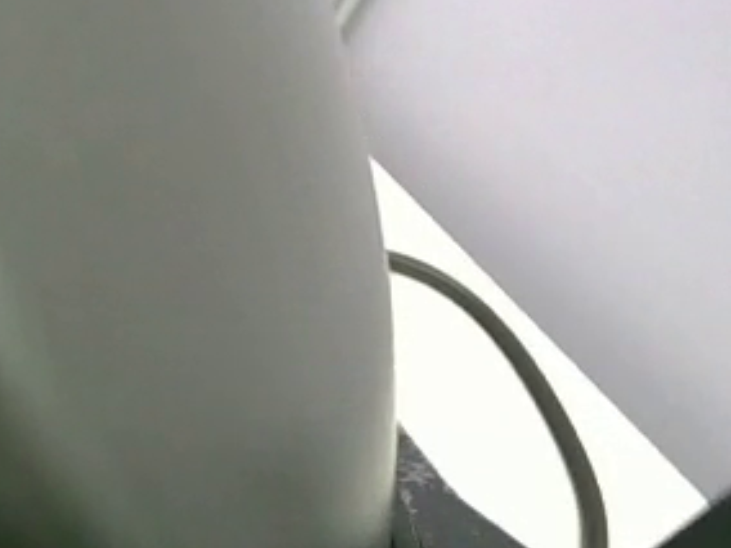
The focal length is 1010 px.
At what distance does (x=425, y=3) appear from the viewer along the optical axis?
0.912 metres

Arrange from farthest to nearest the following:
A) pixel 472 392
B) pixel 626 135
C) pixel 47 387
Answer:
pixel 626 135 > pixel 472 392 > pixel 47 387

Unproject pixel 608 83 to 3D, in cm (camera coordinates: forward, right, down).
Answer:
(82.5, 19.2, -15.1)

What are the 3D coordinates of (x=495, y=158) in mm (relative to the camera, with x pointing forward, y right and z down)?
(886, 111, -99)

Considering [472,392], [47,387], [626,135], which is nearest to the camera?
[47,387]

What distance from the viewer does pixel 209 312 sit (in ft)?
0.218

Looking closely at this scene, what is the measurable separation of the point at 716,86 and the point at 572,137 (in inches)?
4.64

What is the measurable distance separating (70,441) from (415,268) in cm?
72.5

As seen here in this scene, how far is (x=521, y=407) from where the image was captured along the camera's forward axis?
709 mm

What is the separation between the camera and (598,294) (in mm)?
844

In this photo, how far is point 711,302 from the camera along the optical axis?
0.794 m

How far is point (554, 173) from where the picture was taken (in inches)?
33.78

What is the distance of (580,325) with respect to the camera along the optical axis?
2.803 ft

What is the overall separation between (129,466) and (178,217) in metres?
0.018

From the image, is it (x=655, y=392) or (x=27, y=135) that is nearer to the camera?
(x=27, y=135)

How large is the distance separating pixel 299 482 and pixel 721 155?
0.763 meters

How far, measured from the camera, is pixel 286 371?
7.6 centimetres

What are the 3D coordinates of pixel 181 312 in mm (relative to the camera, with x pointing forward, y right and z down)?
(63, -12, 2)

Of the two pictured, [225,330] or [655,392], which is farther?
[655,392]

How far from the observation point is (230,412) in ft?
0.217

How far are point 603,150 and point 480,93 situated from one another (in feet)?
0.401

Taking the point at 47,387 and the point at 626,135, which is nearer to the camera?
the point at 47,387

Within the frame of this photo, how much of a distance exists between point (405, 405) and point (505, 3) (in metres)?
0.398
